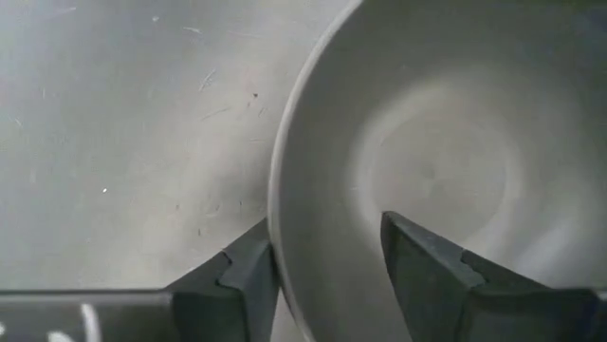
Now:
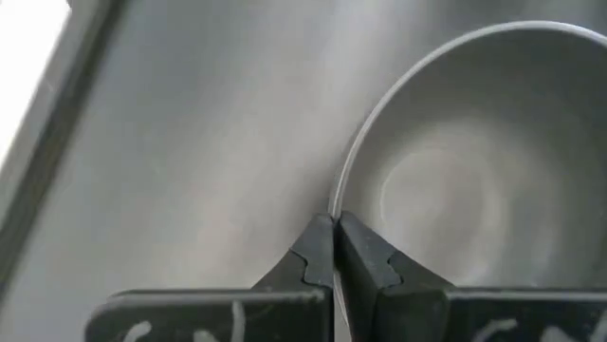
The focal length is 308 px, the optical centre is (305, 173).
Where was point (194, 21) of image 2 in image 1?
out of view
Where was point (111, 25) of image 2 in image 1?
out of view
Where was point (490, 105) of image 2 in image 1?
out of view
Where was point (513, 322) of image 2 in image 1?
on the gripper
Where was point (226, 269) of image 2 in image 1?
[199, 157]
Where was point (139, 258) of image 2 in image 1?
[60, 118]
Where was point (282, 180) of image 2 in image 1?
[310, 28]
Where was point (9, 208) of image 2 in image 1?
out of view
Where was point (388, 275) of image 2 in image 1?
on the gripper
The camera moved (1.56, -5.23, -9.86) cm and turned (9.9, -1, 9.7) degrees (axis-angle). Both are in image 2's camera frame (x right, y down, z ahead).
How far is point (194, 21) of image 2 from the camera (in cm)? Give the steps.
In image 1: out of view, so can't triangulate
Depth by eye ~ 28.2 cm
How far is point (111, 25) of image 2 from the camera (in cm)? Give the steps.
In image 1: out of view, so can't triangulate
Depth by eye ~ 27.5 cm
